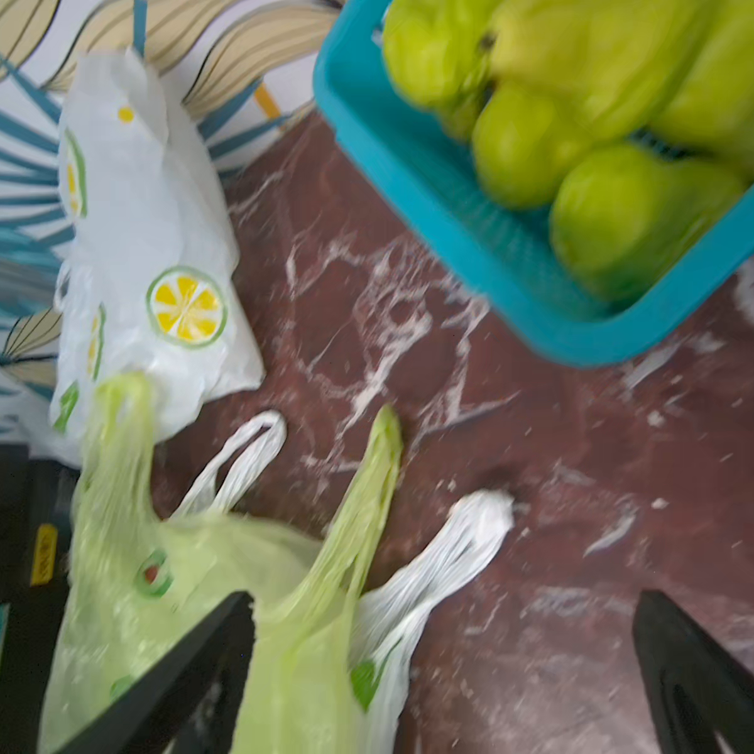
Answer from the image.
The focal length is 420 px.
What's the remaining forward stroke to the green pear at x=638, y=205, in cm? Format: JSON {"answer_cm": 13.2}
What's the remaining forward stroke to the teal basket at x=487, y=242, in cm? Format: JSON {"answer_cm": 12.8}
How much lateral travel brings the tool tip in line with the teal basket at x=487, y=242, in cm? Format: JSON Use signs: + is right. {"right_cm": 1.8}
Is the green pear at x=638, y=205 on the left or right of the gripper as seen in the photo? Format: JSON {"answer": "right"}
